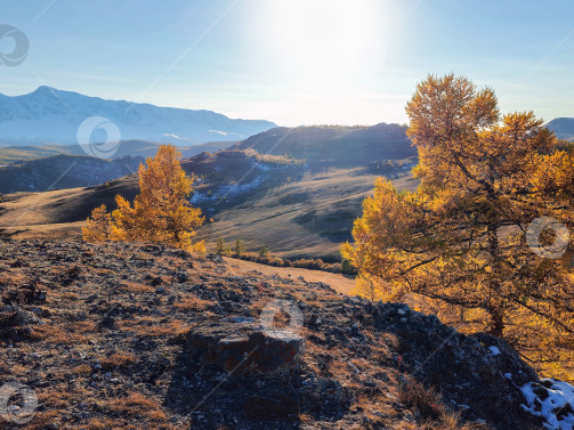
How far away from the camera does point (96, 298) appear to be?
14206 millimetres

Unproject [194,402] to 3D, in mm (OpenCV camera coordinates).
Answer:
(-2085, 4399, 9051)

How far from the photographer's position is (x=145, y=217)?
35414 millimetres

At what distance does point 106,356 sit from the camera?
10623 mm

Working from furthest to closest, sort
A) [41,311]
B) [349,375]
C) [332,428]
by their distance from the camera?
[41,311] → [349,375] → [332,428]

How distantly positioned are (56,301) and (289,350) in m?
8.10

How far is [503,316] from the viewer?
1562cm

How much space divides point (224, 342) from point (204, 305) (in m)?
4.06

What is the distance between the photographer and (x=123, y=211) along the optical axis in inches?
1432

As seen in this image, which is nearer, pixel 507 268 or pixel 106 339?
pixel 106 339

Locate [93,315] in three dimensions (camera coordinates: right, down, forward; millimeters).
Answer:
(-5940, 3237, 12971)

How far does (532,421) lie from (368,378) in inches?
200

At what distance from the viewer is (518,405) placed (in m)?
10.4

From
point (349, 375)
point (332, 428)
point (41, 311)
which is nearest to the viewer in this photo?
point (332, 428)

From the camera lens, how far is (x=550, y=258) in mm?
13609

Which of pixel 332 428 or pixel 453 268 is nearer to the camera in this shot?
pixel 332 428

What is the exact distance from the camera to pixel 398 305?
15.0 metres

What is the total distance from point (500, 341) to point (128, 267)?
15657mm

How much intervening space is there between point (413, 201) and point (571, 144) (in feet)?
23.7

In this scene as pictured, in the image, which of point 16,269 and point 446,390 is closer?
point 446,390

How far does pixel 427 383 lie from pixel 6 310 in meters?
12.5

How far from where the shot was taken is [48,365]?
10.0 m

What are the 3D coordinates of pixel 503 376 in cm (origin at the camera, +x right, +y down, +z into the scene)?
(719, 536, 1133)
